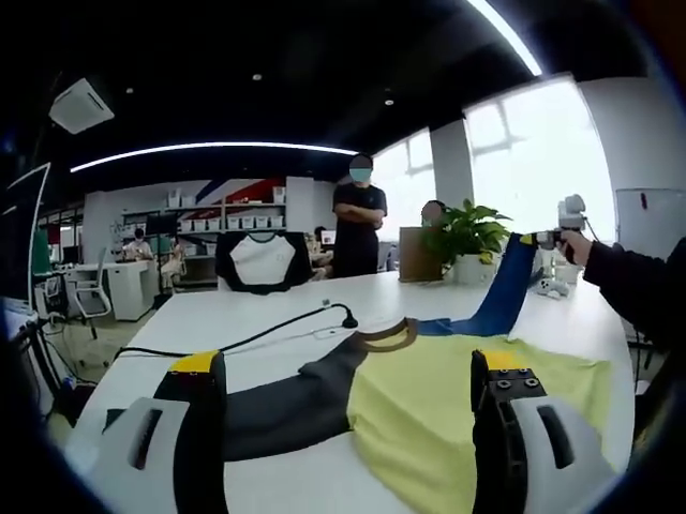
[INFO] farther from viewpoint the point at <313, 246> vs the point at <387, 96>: The point at <313, 246>
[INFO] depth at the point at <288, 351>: 0.38 m
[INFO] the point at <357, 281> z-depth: 1.06 m
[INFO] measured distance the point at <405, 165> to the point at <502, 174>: 1.80 m
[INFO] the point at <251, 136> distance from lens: 3.19 m
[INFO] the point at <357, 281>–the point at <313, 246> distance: 2.22 m
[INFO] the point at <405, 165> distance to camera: 3.54 m
